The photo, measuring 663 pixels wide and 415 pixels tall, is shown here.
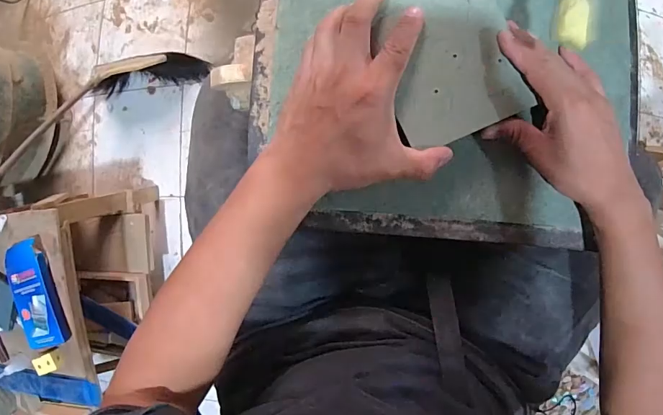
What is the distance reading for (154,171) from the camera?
3.718ft

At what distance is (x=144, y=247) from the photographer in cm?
96.9

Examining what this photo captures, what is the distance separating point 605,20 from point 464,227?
0.831ft

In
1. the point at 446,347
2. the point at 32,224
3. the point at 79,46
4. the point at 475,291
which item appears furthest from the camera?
the point at 79,46

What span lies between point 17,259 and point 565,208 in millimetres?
850

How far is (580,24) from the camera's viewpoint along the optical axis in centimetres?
22.1

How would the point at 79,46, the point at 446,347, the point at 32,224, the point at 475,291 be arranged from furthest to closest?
the point at 79,46
the point at 32,224
the point at 475,291
the point at 446,347

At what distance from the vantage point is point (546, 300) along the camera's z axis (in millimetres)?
430

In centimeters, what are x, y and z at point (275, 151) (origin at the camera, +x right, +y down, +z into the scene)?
(-4.4, -4.4, 34.8)

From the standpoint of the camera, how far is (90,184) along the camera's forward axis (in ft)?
3.802

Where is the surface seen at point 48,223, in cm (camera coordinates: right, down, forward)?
(-47.7, 0.9, 64.0)

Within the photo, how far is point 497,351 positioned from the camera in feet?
1.401

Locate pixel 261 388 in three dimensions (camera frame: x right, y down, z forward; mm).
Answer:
(-71, 175, 406)

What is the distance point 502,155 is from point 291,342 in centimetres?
26.4

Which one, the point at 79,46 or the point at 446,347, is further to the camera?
the point at 79,46

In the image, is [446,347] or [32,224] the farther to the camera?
[32,224]

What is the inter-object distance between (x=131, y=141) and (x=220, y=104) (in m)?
0.743

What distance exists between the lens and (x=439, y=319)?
0.390m

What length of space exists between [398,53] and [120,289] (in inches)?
35.83

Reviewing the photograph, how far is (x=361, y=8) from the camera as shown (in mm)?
328

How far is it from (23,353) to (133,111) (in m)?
0.686

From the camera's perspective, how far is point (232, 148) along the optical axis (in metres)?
0.492
